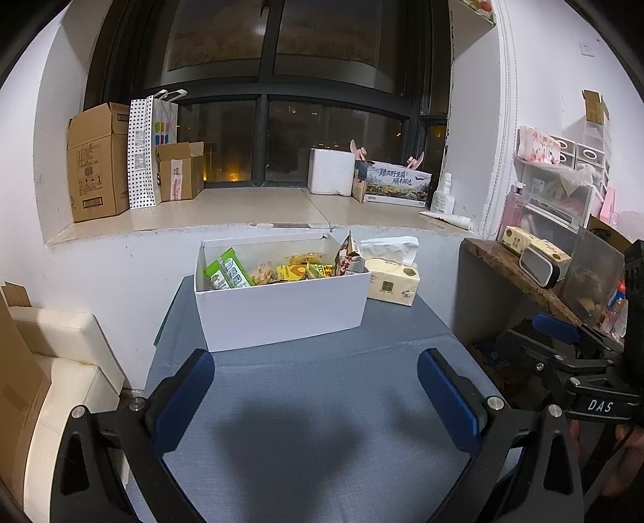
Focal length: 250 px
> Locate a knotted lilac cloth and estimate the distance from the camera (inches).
This image doesn't seem to have a knotted lilac cloth in it.
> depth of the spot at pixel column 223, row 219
Estimated at 22.9 inches.
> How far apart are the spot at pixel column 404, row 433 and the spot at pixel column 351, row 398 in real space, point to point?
Roughly 3.7 inches.
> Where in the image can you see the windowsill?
column 250, row 209
